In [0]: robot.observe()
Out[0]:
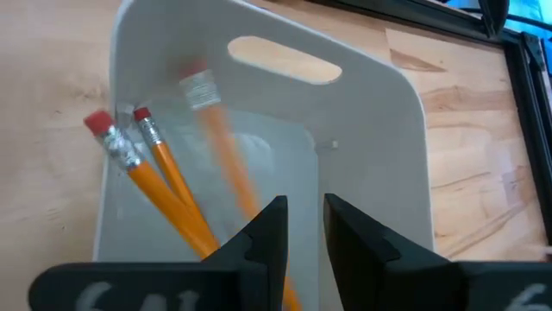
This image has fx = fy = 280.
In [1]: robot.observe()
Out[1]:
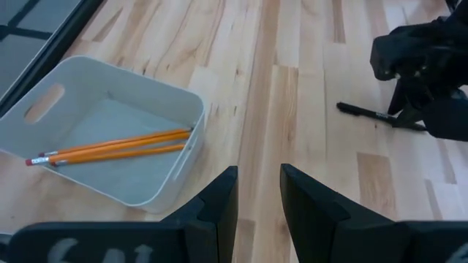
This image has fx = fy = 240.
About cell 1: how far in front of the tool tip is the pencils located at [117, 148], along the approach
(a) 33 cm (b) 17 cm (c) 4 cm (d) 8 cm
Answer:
(b)
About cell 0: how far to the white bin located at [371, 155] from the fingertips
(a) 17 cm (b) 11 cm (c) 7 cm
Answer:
(c)
